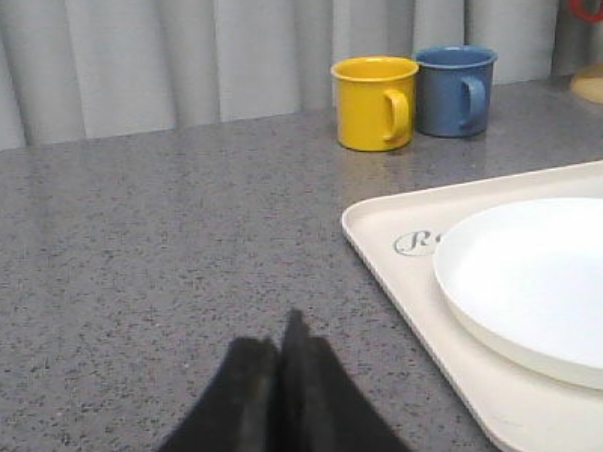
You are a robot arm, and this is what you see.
Euclidean the surface at 416,193–the surface at 153,36: 32 cm
Euclidean the surface at 597,401–the surface at 42,36: 58 cm
Euclidean the surface at 77,327–the surface at 116,48: 36 cm
the surface at 116,48/the surface at 77,327 farther from lens: the surface at 116,48
